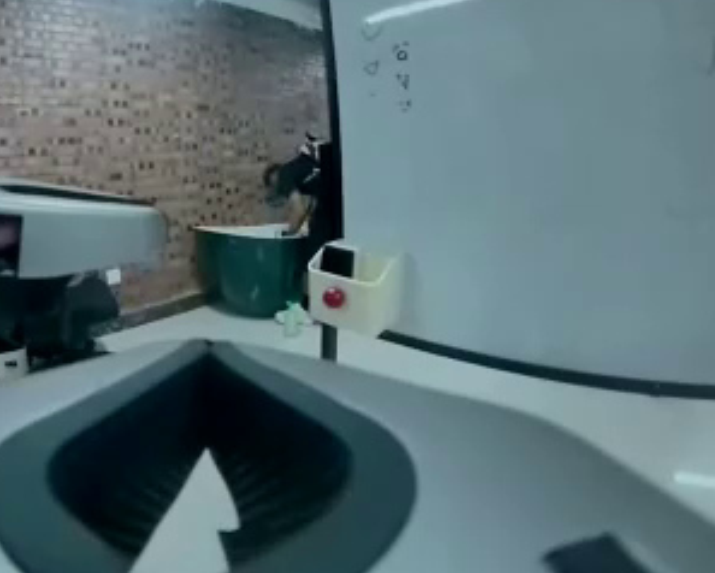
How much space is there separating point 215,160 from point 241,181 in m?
0.320

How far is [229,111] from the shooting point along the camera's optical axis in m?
2.489

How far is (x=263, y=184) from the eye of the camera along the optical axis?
2958mm

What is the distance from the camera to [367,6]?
0.480 meters

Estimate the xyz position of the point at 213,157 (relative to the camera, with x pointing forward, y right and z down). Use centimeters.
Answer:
(245.7, -104.9, -93.1)

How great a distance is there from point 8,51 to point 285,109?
2.345 metres

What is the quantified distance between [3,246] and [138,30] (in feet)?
8.486

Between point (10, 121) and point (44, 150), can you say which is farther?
point (44, 150)

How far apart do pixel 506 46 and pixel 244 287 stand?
2.278 metres

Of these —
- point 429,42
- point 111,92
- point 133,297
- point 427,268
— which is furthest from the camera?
point 133,297

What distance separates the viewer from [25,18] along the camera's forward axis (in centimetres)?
105.5

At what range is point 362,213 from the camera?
0.607 m

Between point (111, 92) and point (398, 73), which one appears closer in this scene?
point (398, 73)

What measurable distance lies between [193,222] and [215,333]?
0.817m

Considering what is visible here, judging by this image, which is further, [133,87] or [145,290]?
[145,290]

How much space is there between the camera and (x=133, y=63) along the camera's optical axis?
1720mm

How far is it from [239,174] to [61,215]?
284.6 cm

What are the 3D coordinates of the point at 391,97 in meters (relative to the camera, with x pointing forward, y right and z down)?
(0.521, 0.066, -0.277)

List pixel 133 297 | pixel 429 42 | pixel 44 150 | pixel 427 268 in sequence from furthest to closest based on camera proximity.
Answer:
pixel 133 297 → pixel 44 150 → pixel 427 268 → pixel 429 42

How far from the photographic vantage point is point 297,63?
302.4cm

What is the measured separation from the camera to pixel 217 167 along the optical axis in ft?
8.250

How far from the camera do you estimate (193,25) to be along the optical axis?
79.15 inches

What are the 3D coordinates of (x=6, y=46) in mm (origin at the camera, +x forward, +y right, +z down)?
(1035, -1846, -1186)
